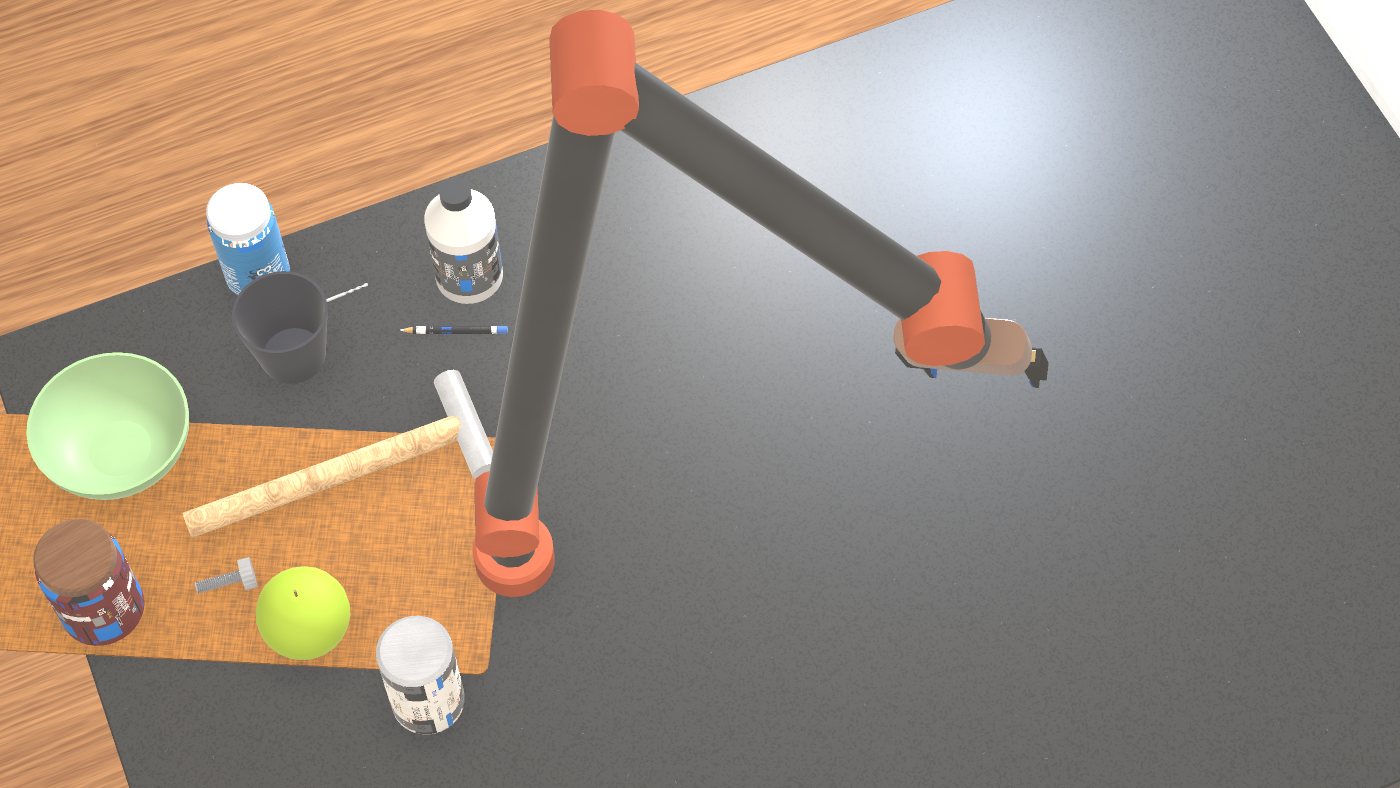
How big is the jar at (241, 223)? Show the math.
Physical size ≈ 9.4 cm
Endpoints: (229, 185), (259, 276)
Size in the image = √((259 - 229)² + (276 - 185)²) = 96 px
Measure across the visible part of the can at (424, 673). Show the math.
Physical size ≈ 6.3 cm
Endpoints: (385, 686), (456, 663)
Size in the image = √((456 - 385)² + (686 - 663)²) = 75 px
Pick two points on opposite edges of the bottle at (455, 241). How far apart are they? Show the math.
Physical size ≈ 6.6 cm
Endpoints: (429, 246), (497, 234)
Size in the image = √((497 - 429)² + (246 - 234)²) = 69 px
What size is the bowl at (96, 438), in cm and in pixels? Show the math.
Physical size ≈ 14.9 cm
Endpoints: (53, 482), (166, 369)
Size in the image = √((166 - 53)² + (482 - 369)²) = 160 px
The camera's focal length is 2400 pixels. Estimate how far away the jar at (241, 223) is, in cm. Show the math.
Distance from the camera = focal length × physical size / size in the image = 2400 × 9.4 / 96 = 235.0 cm
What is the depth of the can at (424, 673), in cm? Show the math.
Distance from the camera = focal length × physical size / size in the image = 2400 × 6.3 / 75 = 201.6 cm
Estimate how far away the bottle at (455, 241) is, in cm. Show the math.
Distance from the camera = focal length × physical size / size in the image = 2400 × 6.6 / 69 = 229.6 cm
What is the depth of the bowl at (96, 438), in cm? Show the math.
Distance from the camera = focal length × physical size / size in the image = 2400 × 14.9 / 160 = 223.5 cm
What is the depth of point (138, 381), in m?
2.30
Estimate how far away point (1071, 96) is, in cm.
249.5
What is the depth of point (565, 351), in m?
1.88
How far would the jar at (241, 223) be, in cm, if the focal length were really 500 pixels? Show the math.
Distance from the camera = focal length × physical size / size in the image = 500 × 9.4 / 96 = 49.0 cm
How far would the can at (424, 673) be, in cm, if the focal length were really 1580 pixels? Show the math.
Distance from the camera = focal length × physical size / size in the image = 1580 × 6.3 / 75 = 132.7 cm
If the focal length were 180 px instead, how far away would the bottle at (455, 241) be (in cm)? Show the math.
Distance from the camera = focal length × physical size / size in the image = 180 × 6.6 / 69 = 17.2 cm
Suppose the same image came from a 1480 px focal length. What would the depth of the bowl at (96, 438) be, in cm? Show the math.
Distance from the camera = focal length × physical size / size in the image = 1480 × 14.9 / 160 = 137.8 cm
